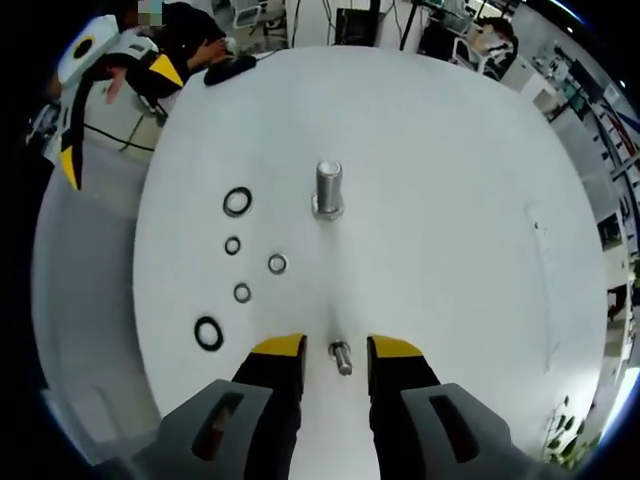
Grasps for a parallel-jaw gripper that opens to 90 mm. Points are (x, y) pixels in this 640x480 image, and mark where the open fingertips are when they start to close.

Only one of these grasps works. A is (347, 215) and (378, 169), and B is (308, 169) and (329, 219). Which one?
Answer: B

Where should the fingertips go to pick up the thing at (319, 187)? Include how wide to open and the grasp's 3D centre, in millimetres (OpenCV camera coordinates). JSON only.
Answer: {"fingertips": [[307, 185], [349, 193]], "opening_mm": 36, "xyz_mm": [0, -46, 173]}

